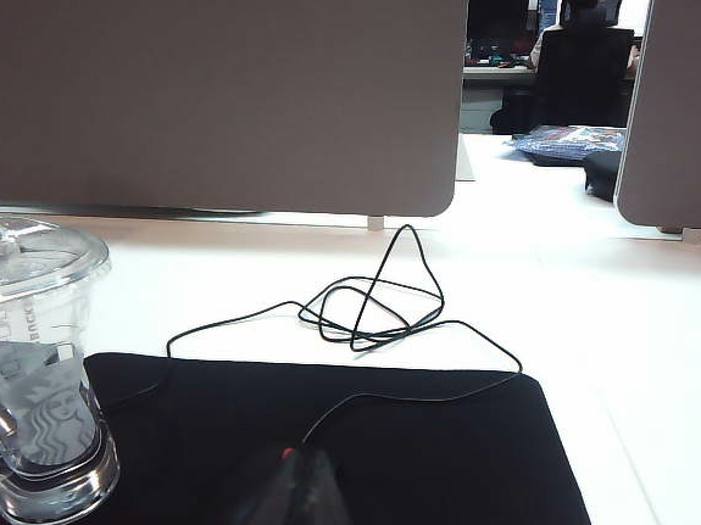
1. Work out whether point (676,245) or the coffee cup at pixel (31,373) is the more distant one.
point (676,245)
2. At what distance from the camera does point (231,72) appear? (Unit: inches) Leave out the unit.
26.7
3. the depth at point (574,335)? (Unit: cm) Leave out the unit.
48.8
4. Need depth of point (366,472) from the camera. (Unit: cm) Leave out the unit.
33.3
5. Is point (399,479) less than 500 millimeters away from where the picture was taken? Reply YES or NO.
YES
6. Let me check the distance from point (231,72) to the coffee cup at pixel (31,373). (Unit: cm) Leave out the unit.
50.5
